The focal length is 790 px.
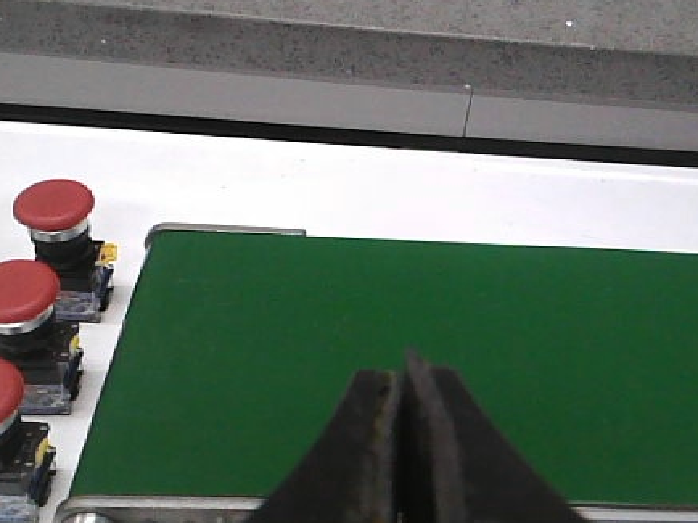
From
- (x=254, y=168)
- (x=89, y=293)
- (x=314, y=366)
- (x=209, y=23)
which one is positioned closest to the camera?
(x=314, y=366)

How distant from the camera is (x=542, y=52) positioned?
0.530m

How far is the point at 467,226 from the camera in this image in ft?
1.739

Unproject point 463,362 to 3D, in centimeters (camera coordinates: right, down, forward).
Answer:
(5.1, 4.5, 35.0)

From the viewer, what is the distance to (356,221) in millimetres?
527

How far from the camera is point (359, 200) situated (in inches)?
21.43

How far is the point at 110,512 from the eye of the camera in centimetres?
29.4

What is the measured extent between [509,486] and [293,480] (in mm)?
22

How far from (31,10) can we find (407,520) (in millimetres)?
519

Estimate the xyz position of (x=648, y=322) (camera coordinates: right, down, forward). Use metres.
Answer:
(0.144, 0.029, 0.373)

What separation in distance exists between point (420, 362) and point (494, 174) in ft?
1.565

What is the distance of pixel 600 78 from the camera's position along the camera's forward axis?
0.543 metres

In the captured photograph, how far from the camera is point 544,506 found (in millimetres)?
74

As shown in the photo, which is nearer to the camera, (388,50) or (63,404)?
(63,404)

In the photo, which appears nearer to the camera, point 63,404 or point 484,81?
point 63,404

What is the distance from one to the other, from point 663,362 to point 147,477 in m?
0.226

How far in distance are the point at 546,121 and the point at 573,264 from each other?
207 mm

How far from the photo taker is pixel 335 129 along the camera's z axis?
1.946 ft

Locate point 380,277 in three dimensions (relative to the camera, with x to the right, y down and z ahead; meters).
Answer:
(0.016, 0.008, 0.389)

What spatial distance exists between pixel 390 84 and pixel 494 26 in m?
0.083

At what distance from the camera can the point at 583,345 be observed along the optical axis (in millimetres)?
361

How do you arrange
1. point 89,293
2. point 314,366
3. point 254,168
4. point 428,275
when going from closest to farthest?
point 314,366, point 428,275, point 89,293, point 254,168

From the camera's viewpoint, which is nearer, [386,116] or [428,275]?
[428,275]
